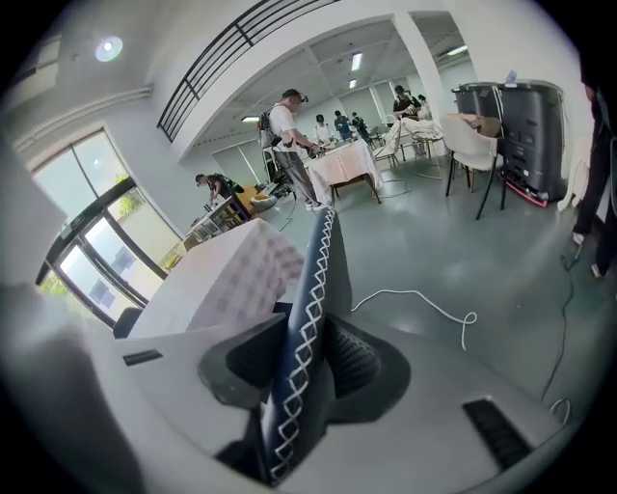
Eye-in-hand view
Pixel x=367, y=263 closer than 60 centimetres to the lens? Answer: no
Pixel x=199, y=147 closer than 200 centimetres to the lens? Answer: no
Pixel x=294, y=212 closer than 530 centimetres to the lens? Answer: yes
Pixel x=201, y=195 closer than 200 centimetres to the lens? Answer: no
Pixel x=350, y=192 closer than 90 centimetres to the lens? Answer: no
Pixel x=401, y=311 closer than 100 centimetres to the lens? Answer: yes
